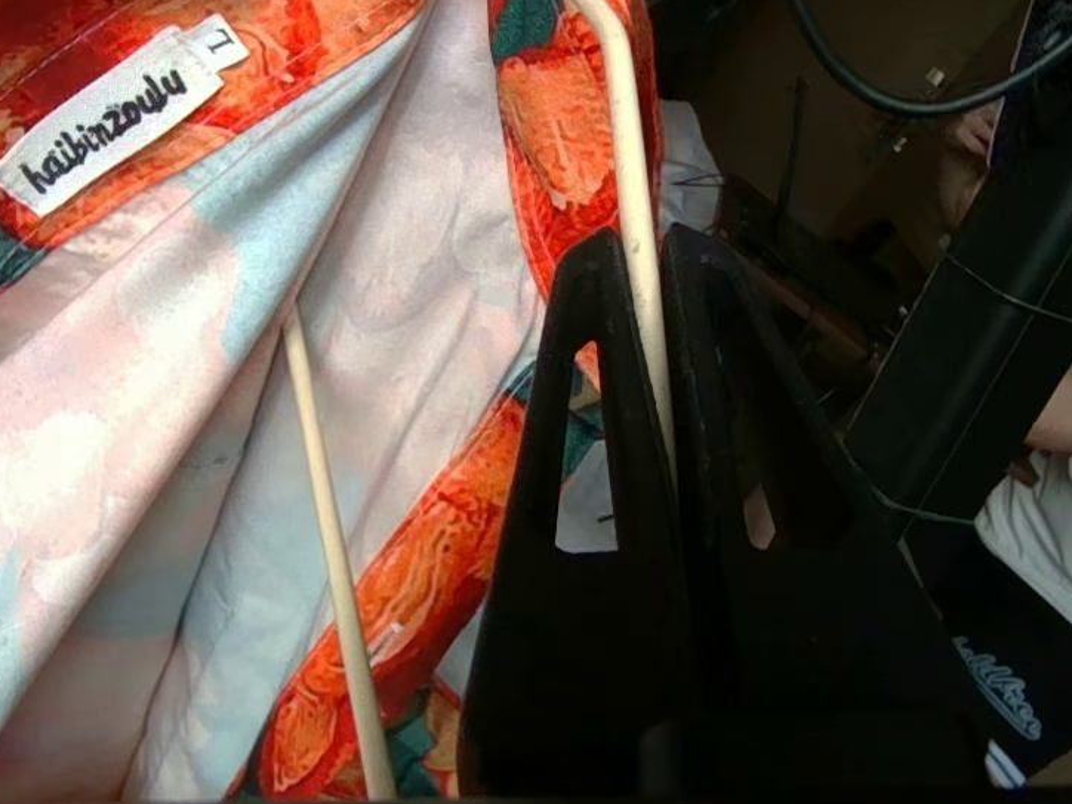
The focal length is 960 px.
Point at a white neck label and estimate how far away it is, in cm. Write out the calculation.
Position in the image: (134, 104)
Edge pixels: (8, 195), (233, 31)
Size in pixels = sqrt((233 - 8)^2 + (195 - 31)^2) = 278 px
True size: about 5.6 cm
Distance = focal length * true size / size in pixels = 960 * 5.6 / 278 = 19.3 cm
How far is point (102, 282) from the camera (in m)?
0.192
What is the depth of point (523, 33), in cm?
18.0
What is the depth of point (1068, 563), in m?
1.309
